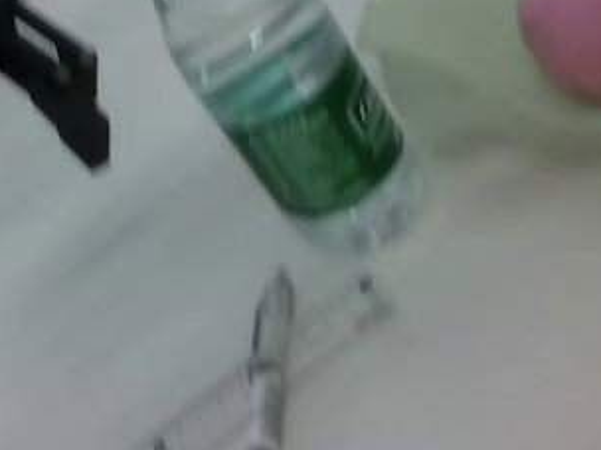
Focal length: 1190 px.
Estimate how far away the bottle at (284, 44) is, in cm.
44.2
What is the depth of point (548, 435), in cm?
37.4
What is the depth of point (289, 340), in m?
0.466
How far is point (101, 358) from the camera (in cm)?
52.1
